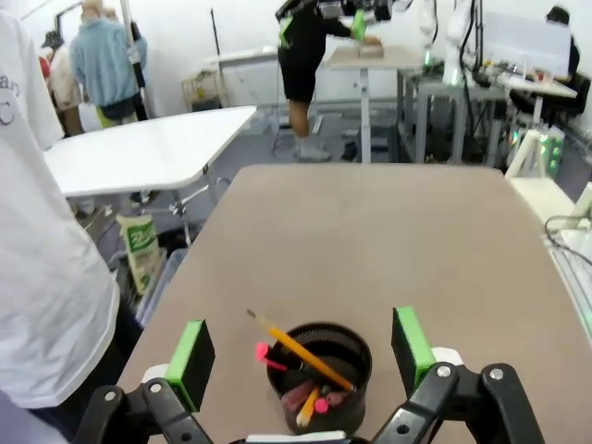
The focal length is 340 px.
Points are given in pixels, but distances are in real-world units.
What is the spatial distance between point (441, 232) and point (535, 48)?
2108mm

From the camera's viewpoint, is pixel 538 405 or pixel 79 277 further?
pixel 79 277

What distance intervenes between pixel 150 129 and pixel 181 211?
0.919m

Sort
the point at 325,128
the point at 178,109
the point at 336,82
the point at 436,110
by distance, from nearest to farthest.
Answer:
the point at 436,110, the point at 325,128, the point at 336,82, the point at 178,109

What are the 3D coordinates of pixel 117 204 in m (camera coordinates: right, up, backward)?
(-1.493, 0.196, -2.505)

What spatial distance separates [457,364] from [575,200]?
282.6cm

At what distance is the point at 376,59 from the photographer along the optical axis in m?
2.091

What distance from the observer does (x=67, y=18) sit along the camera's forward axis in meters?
3.399

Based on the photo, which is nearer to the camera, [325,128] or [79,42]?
[79,42]

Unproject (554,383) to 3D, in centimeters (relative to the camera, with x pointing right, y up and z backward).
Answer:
(29.5, -17.8, -27.3)

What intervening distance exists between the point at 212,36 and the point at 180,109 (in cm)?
112.1

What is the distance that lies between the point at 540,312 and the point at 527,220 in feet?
0.711

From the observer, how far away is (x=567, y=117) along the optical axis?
9.261 ft

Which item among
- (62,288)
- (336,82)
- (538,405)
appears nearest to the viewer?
(538,405)

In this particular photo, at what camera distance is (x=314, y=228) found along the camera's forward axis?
555 mm

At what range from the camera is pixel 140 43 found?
5.333 feet

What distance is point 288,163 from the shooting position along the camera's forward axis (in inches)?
115.43

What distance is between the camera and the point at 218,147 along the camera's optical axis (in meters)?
0.901

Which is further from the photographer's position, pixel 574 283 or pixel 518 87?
pixel 518 87

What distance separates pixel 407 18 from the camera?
3.021 metres

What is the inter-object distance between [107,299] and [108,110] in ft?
7.248

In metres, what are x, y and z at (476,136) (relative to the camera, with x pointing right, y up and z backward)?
(1.397, 0.716, -2.292)

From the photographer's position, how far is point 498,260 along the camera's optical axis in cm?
44.3
